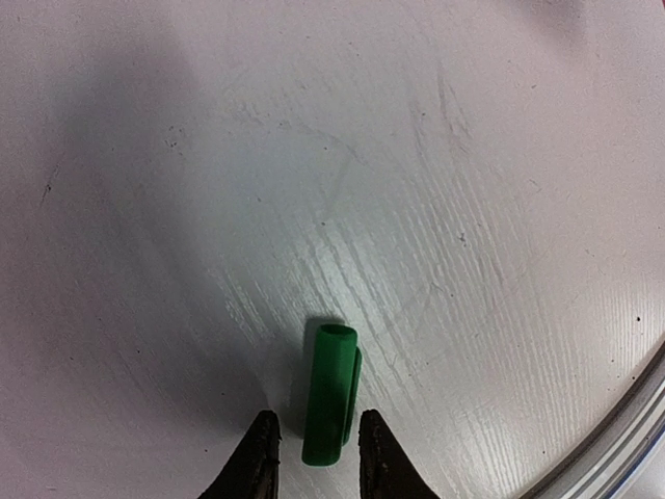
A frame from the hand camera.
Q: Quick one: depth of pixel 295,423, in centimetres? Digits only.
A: 9.8
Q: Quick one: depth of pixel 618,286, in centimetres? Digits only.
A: 12.8
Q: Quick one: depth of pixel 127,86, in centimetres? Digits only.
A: 7.8
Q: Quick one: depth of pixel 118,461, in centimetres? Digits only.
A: 8.8
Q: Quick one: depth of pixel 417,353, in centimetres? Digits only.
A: 10.4
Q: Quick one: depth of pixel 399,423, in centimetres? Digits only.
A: 10.6
